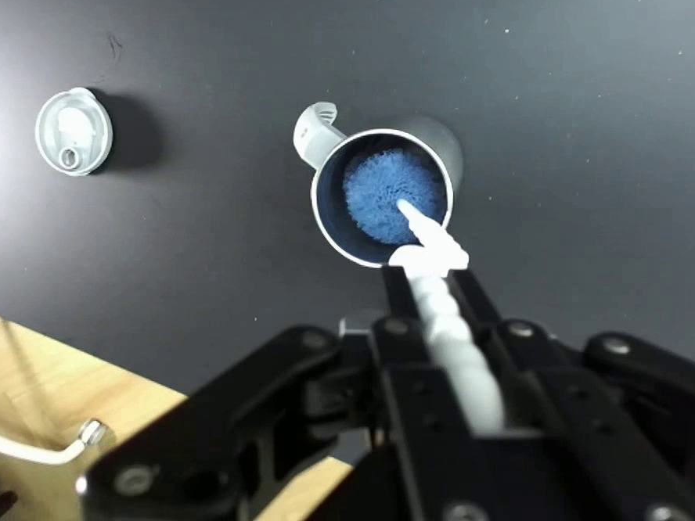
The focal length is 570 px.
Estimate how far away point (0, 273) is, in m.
0.707
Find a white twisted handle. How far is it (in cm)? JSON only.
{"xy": [451, 333], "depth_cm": 13.5}
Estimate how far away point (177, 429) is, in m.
0.093
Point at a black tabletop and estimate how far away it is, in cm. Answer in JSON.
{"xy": [188, 215], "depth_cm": 63.3}
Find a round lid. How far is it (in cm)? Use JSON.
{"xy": [73, 133], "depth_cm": 62.7}
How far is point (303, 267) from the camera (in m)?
0.617
